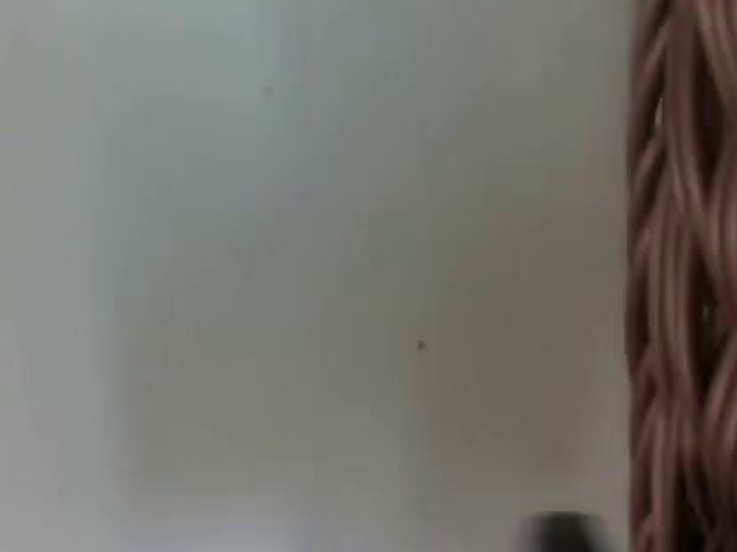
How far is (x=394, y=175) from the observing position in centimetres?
14.2

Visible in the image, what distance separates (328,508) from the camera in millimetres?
144

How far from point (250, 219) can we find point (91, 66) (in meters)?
0.026

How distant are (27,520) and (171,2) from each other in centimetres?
6.4

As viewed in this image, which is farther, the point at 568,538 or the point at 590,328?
the point at 590,328

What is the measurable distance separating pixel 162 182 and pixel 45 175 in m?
0.013

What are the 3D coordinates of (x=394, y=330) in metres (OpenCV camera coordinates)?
(0.003, 0.007, 0.144)

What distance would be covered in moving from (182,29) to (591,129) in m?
0.057

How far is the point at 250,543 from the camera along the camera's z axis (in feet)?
0.463

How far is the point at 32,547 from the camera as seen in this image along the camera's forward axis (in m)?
0.132

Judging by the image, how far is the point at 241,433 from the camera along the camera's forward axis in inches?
5.47

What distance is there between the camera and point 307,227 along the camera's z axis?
0.139 metres

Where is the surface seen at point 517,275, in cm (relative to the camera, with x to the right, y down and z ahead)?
(2.0, 0.0, 14.9)

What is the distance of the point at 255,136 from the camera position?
0.135 meters

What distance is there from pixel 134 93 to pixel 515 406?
6.6 cm

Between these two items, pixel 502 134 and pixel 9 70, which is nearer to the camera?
pixel 9 70

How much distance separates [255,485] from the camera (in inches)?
5.53

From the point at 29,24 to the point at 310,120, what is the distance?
0.034 m

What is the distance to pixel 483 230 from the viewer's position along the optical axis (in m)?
0.147

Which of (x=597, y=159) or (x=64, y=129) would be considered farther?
(x=597, y=159)

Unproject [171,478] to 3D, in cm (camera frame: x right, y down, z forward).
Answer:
(-2.4, 2.5, 13.7)
